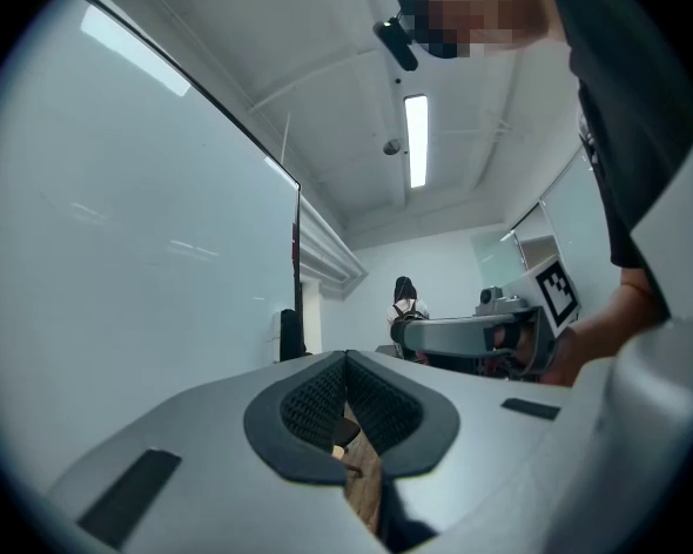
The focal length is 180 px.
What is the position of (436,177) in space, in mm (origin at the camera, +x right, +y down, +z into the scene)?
(1675, -1835, 2811)

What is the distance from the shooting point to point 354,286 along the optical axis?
3486 mm

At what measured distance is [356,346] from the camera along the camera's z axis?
126.95 inches

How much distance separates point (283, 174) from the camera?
48.8 centimetres

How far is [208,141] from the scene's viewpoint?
245 mm

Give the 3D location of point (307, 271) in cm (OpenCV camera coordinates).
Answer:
(-55.0, -7.3, 243.7)

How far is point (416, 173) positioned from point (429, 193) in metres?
1.534

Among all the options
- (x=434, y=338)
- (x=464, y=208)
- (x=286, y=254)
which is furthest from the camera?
(x=464, y=208)

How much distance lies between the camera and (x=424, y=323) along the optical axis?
13.1 centimetres

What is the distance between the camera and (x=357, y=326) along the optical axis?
3295 millimetres

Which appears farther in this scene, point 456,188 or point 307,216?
point 456,188

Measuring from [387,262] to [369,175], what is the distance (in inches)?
64.51

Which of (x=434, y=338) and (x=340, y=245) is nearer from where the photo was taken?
(x=434, y=338)

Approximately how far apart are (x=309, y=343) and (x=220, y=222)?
7.605ft

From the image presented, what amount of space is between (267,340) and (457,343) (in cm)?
35.0

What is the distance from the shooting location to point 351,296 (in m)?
3.459

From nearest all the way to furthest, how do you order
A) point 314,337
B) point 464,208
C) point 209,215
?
point 209,215
point 314,337
point 464,208

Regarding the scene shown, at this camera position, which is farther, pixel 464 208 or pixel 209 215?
pixel 464 208

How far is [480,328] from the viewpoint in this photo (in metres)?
0.115

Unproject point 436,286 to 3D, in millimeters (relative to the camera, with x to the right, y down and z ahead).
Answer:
(1622, 189, 3003)

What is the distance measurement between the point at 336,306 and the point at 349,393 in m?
3.054

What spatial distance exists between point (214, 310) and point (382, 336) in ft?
10.428

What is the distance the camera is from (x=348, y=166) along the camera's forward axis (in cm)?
247.2
